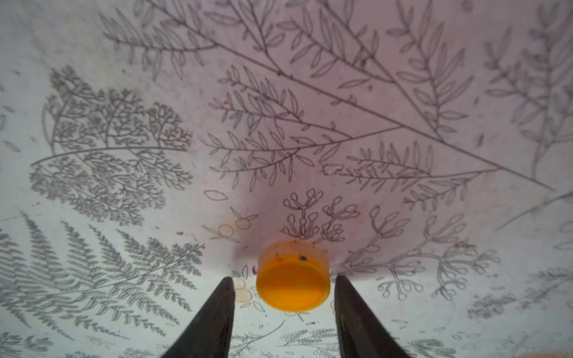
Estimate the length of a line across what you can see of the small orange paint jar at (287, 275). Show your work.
Physical size ≈ 2.8 cm
Opposite edges: (257, 275), (329, 275)
Size in pixels = 329 − 257 = 72 px
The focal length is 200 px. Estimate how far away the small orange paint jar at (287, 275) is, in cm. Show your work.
Distance from the camera = focal length × physical size ÷ size in pixels = 200 × 2.8 ÷ 72 = 7.8 cm
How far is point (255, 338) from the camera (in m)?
0.123
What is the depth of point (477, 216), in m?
0.083
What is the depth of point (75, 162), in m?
0.070
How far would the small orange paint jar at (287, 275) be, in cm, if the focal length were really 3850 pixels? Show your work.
Distance from the camera = focal length × physical size ÷ size in pixels = 3850 × 2.8 ÷ 72 = 149.7 cm
